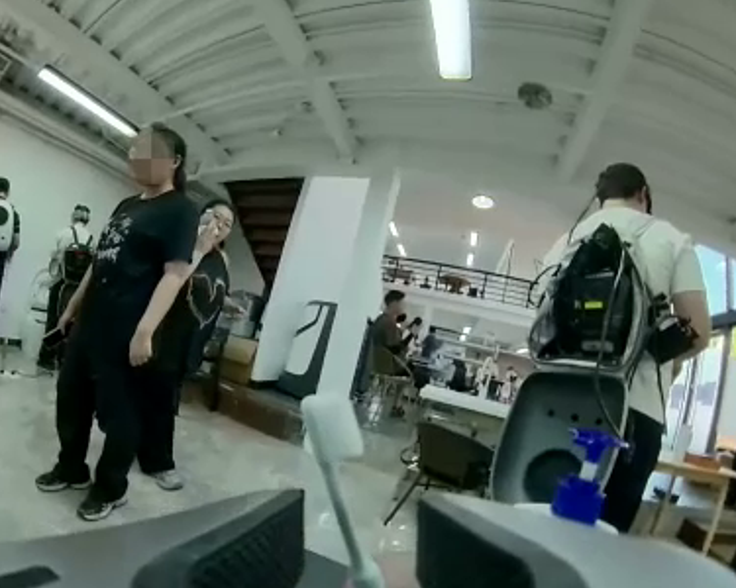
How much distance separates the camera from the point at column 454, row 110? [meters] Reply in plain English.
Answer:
The camera is 1.93 m from the point at column 454, row 110.
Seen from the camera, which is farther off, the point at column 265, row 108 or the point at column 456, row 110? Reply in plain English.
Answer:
Looks like the point at column 265, row 108.
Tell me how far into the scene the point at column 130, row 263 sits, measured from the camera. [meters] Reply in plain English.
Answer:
It's about 0.84 m away.
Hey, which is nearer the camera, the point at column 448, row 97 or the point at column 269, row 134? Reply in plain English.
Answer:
The point at column 448, row 97, by the look of it.
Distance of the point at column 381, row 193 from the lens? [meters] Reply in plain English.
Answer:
That's 2.38 m.
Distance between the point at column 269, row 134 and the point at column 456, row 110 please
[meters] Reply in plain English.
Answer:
Estimated: 1.65 m.
